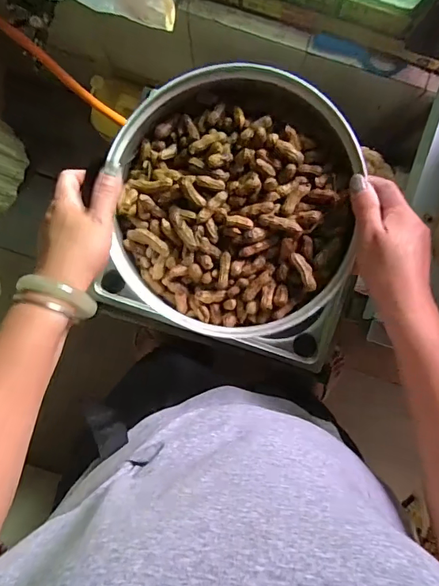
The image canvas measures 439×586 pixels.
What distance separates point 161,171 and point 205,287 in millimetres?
127

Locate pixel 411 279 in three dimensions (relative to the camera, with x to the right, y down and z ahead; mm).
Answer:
(165, -12, 372)

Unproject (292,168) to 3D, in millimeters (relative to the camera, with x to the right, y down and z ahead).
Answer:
(72, -123, 426)

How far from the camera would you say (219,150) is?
43.0cm

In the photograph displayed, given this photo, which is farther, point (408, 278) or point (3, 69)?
point (3, 69)

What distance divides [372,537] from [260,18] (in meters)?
0.727

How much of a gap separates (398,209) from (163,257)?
22.8 cm

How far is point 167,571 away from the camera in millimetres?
175

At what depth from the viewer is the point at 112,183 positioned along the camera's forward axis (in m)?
0.403

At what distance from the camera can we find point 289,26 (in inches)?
26.68

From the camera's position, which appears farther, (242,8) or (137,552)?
(242,8)

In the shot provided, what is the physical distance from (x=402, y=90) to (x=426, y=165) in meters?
0.238

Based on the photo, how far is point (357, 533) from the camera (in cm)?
19.9

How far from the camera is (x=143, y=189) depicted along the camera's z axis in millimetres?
443

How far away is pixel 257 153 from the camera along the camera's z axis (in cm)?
42.7

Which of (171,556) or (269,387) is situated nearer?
(171,556)

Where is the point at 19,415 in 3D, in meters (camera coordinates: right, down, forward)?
(-0.159, 0.097, 0.344)

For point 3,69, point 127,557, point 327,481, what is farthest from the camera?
point 3,69

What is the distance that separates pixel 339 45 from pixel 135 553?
2.391 feet

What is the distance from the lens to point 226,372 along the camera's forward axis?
3.565 feet

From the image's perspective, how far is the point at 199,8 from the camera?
2.234 ft

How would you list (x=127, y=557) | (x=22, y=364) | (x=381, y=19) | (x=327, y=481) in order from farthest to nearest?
1. (x=381, y=19)
2. (x=22, y=364)
3. (x=327, y=481)
4. (x=127, y=557)

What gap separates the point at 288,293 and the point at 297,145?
14.6cm
